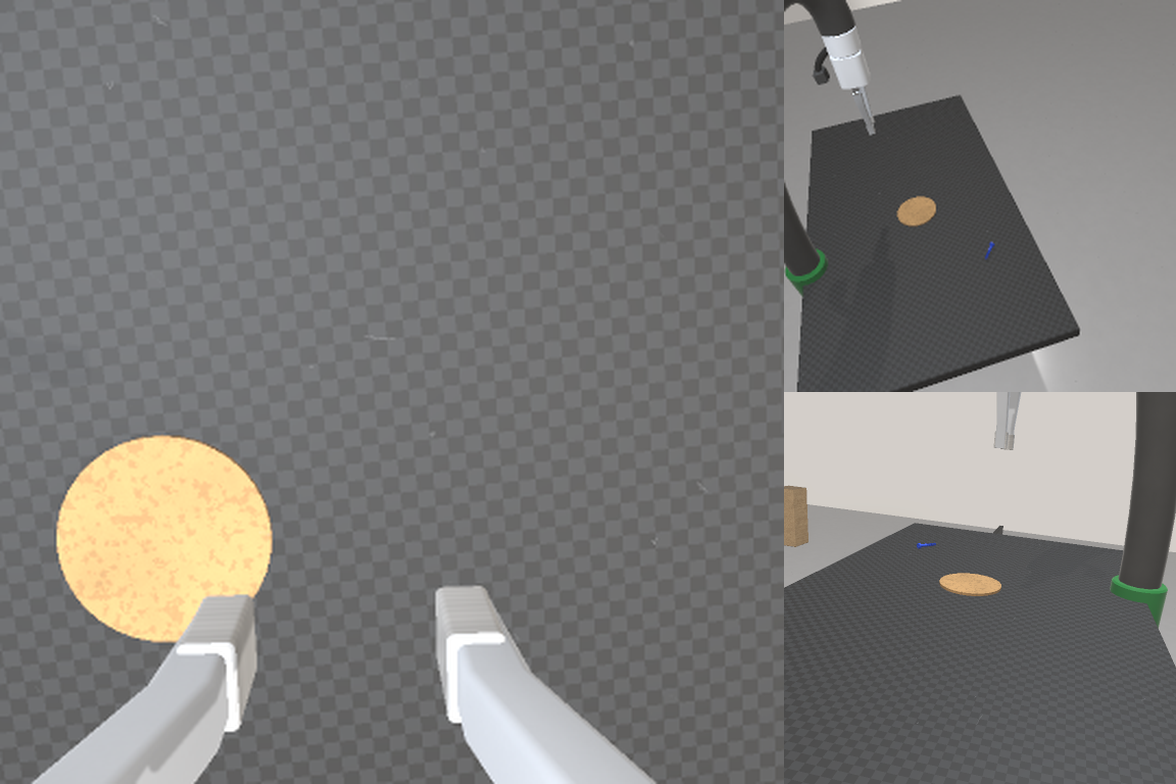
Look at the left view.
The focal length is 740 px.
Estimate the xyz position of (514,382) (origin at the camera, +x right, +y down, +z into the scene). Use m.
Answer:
(0.058, -0.005, 0.349)

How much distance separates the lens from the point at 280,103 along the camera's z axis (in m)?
0.326

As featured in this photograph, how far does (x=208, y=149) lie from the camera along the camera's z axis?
0.326 m

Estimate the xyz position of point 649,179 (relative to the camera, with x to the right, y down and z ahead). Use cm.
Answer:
(11.8, -9.8, 34.3)

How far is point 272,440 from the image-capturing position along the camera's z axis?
34.4cm

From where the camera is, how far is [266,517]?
0.344m

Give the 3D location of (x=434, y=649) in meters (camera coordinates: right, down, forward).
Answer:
(0.021, 0.126, 0.362)

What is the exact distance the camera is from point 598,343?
350 millimetres

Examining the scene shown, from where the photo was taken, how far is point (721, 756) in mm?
381

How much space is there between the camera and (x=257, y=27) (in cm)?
32.1

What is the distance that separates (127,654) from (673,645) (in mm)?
268

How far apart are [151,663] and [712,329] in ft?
1.023

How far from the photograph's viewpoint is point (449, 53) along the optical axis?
32.9 centimetres

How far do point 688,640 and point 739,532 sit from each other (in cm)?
6.0

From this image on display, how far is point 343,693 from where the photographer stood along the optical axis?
0.361 m
